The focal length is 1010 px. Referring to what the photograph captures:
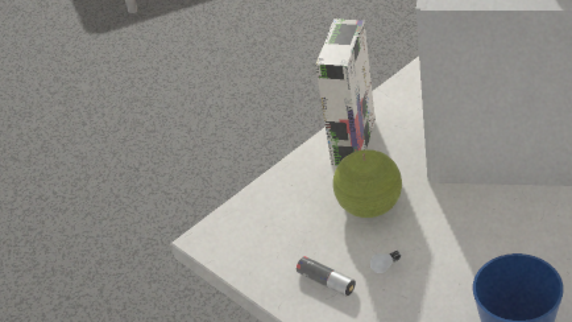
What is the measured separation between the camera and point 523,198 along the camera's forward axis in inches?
47.85

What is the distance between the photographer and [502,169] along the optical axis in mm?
1221

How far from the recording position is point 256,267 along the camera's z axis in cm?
119.9

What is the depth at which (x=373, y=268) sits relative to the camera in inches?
45.38

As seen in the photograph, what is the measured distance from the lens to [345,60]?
47.14 inches

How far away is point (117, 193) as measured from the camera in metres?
2.448
